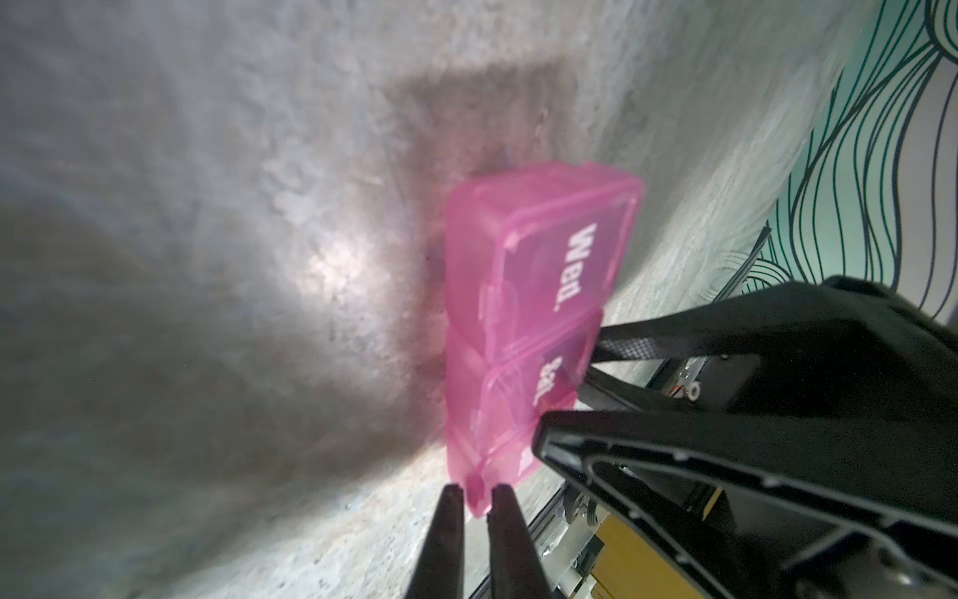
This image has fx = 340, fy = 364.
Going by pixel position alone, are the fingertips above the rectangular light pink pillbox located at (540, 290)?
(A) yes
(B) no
B

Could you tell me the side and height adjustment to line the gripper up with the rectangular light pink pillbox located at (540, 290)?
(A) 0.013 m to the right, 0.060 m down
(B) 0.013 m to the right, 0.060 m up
B

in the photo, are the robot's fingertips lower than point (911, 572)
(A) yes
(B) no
B

